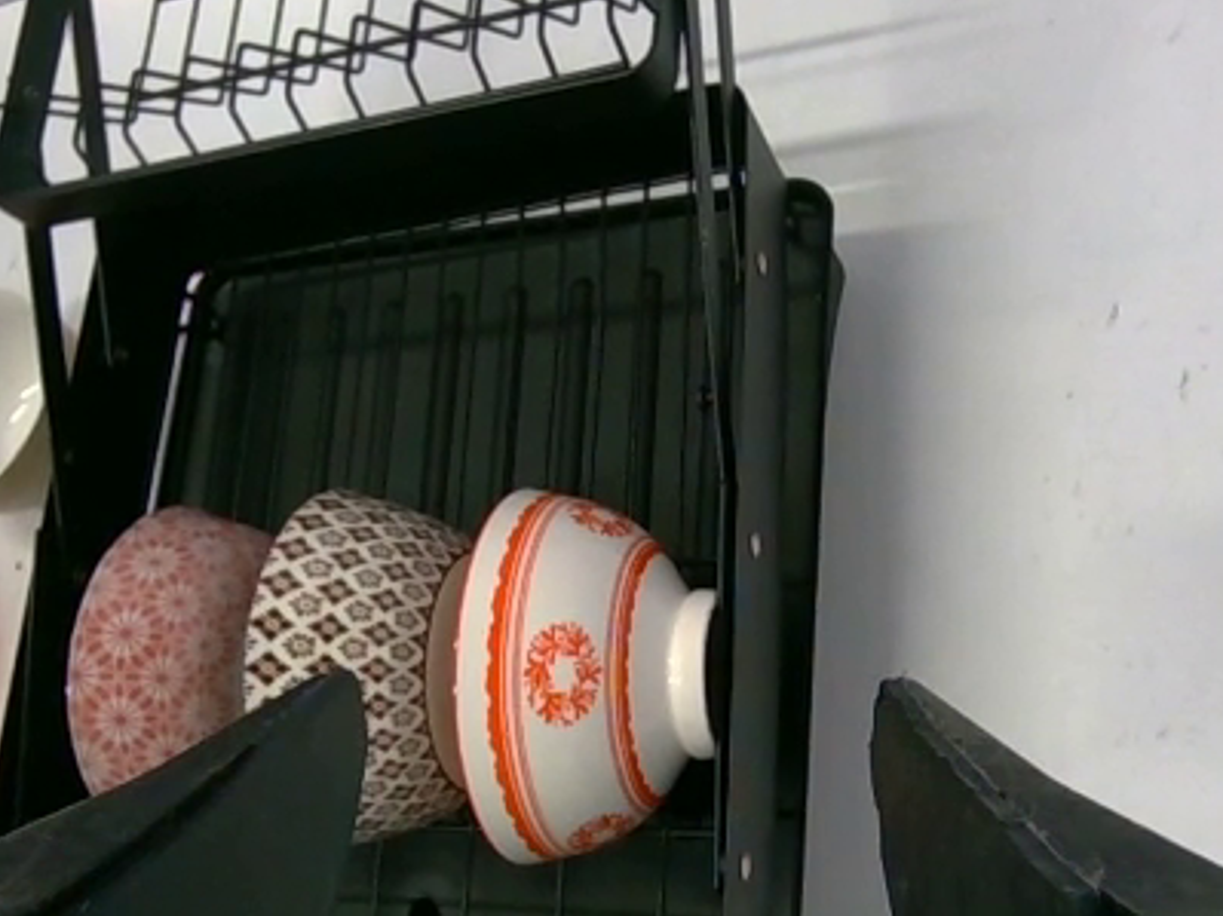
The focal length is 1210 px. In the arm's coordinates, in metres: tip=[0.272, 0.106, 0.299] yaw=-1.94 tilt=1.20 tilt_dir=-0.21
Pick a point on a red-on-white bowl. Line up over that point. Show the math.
Red-on-white bowl: at (583, 635)
Going straight down, the gripper lands at: (980, 841)
Offset right in the image ~ -0.080 m
Offset up in the image ~ 0.048 m
Image right, in the arm's axes = (cos(yaw), sin(yaw)) = (cos(-1.94), sin(-1.94)) = (-0.361, -0.933)
Image up, in the arm's axes = (-sin(yaw), cos(yaw)) = (0.933, -0.361)
Move = offset right * image right + offset up * image up = -0.080 * (-0.361, -0.933) + 0.048 * (0.933, -0.361) = (0.074, 0.057) m
Goal = tip + move = (0.272, 0.106) + (0.074, 0.057) = (0.346, 0.163) m
Distance to move = sqrt(0.074**2 + 0.057**2) = 0.093 m
Lined up already (within 0.02 m)? 0.093 >= 0.02, so no
